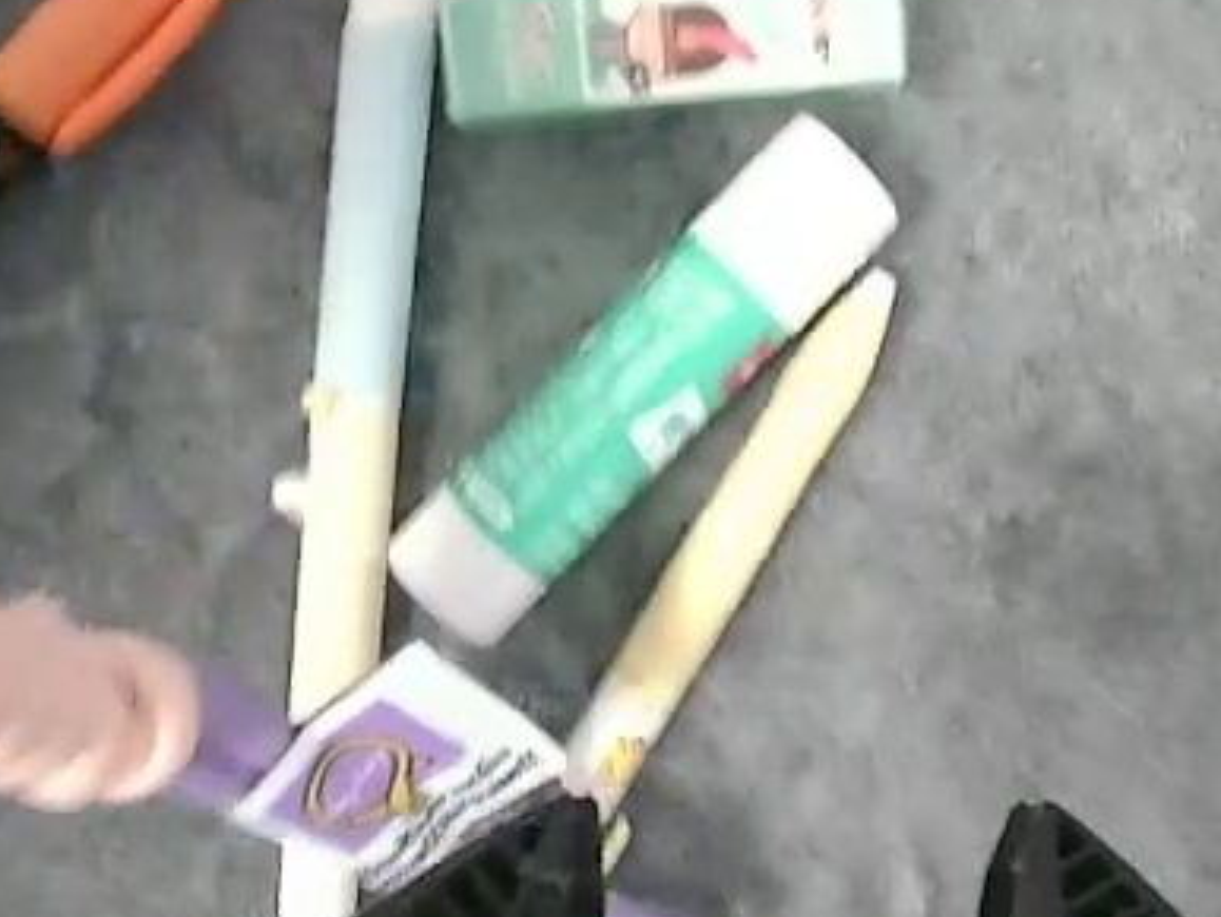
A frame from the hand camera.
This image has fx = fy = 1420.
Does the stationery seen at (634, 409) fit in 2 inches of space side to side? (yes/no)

Yes

